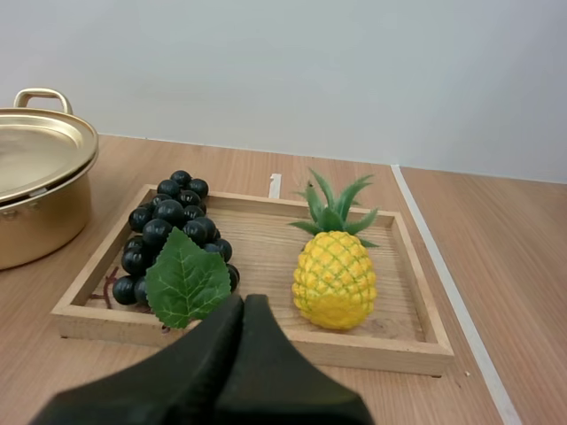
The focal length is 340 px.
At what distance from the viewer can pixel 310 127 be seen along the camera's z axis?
1.513ft

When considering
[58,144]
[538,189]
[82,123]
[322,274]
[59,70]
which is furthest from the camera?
[538,189]

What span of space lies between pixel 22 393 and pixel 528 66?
1.852 feet

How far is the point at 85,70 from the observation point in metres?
0.426

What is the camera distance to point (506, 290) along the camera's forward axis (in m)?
0.307

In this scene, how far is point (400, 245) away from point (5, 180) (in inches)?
12.66

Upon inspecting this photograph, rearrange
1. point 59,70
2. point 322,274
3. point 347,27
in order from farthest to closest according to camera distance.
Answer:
point 59,70 > point 347,27 > point 322,274

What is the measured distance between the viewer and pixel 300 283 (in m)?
0.229

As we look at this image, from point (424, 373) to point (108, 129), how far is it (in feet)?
1.562

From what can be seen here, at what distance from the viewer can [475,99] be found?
0.430 metres

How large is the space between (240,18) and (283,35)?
2.02 inches

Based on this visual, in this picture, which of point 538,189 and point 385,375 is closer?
point 385,375

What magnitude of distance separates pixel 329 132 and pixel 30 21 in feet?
1.239

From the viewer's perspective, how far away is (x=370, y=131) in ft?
1.510

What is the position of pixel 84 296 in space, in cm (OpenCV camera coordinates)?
(-14.2, 5.7, 24.0)

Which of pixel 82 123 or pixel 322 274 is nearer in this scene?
pixel 322 274

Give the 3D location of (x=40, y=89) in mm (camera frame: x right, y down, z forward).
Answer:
(-246, -127, 341)

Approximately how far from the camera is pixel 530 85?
0.418 metres

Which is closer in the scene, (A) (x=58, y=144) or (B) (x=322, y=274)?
(B) (x=322, y=274)

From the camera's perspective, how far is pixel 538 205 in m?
0.435

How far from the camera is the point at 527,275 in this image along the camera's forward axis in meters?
0.327

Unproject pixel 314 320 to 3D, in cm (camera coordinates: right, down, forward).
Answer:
(2.0, 7.1, 23.3)

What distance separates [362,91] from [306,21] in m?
0.106
